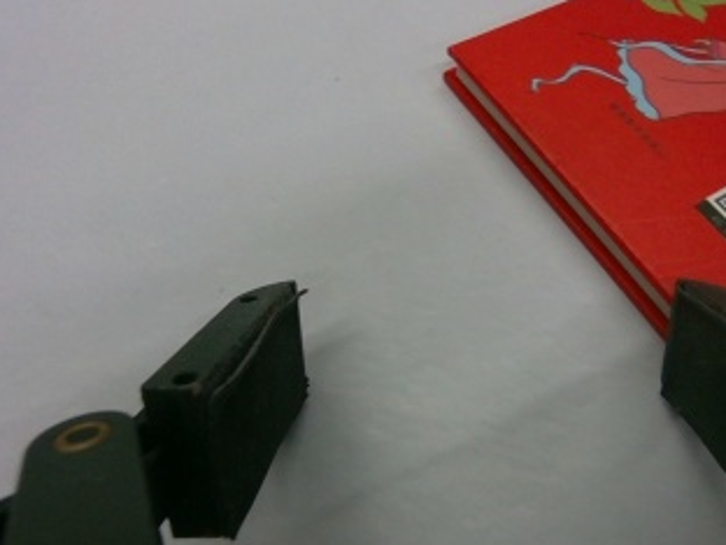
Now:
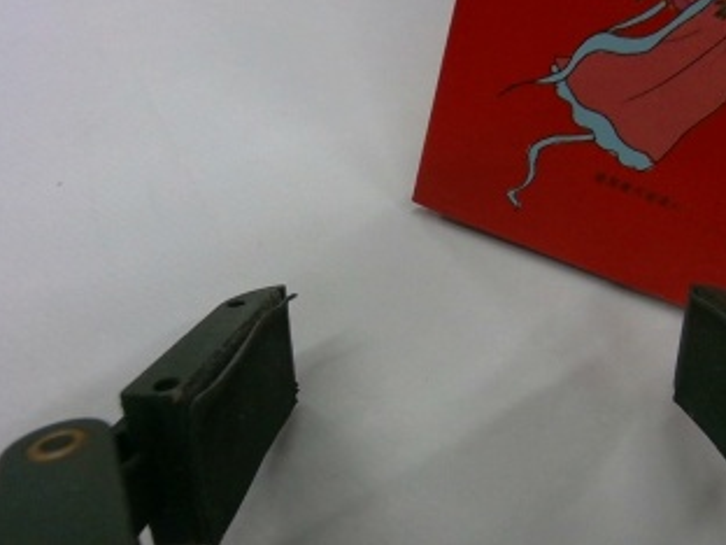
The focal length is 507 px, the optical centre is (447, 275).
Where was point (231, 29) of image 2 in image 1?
out of view
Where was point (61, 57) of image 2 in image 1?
out of view
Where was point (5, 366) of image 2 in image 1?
[335, 221]
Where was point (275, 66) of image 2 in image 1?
out of view
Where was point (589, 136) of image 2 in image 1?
moved
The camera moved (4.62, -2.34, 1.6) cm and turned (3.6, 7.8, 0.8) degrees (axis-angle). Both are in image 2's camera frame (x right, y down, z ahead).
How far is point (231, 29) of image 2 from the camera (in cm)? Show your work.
Match in image 1: out of view, so can't triangulate
Estimated depth ≈ 16.5 cm
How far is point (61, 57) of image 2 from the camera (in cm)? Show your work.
Match in image 1: out of view, so can't triangulate
Estimated depth ≈ 14.9 cm
